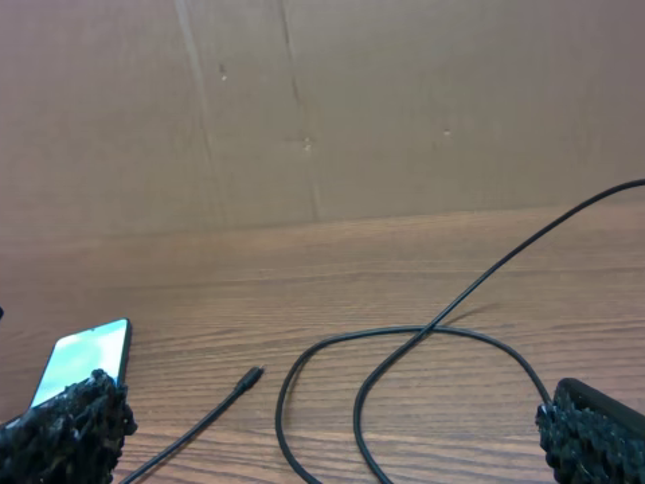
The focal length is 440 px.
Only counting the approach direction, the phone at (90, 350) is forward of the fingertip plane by 10.7 in.
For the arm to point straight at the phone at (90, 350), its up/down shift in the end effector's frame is 8.1 in down.
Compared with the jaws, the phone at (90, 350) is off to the left.
